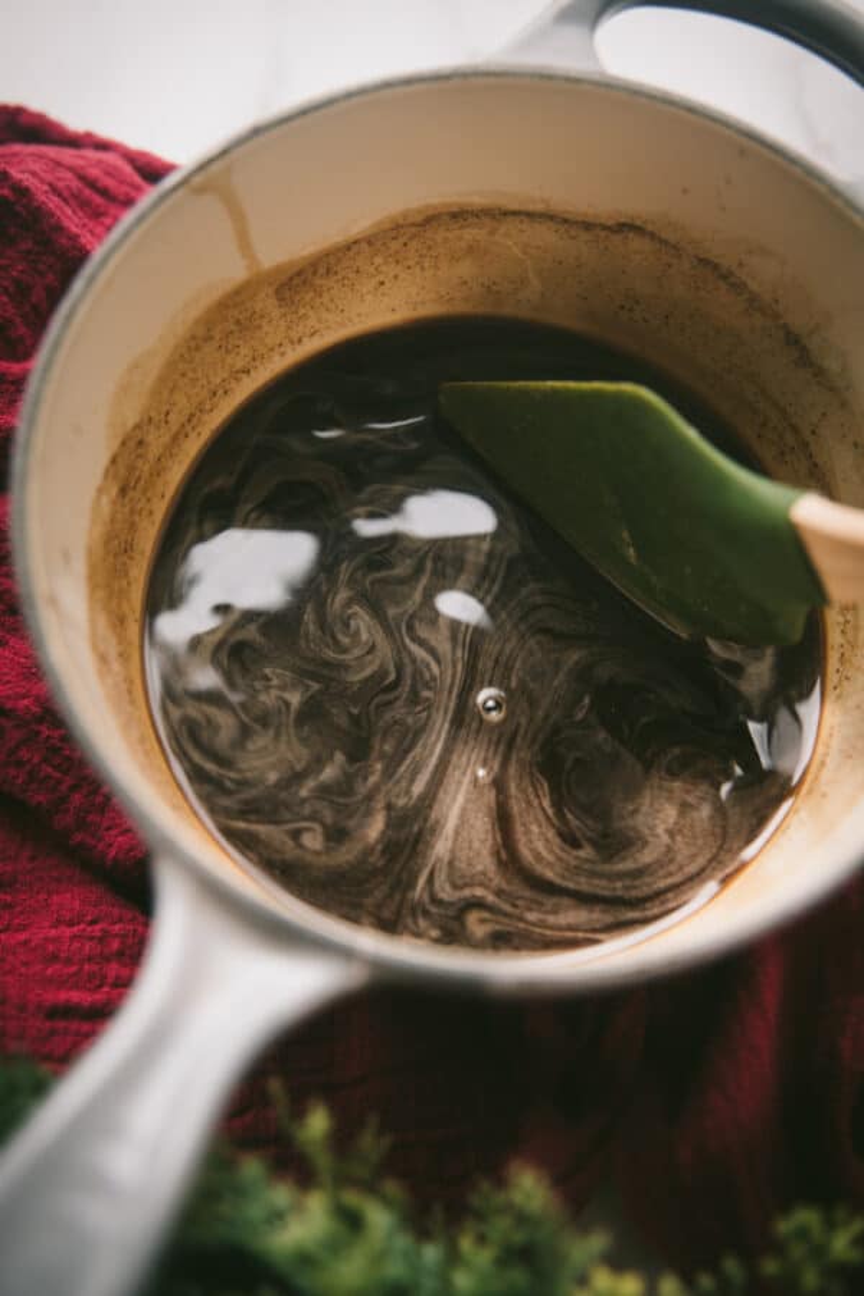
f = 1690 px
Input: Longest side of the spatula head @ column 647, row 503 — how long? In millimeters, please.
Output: I'd put the spatula head @ column 647, row 503 at 85 mm.
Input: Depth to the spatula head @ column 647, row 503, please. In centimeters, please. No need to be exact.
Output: It's about 34 cm away.
